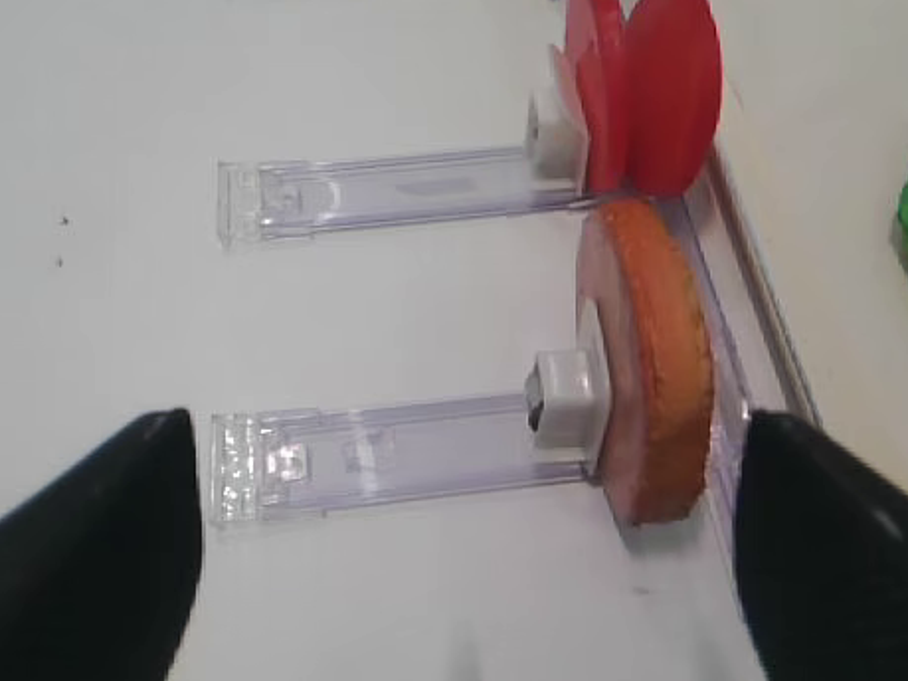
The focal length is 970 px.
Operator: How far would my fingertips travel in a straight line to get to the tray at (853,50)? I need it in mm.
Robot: 376 mm
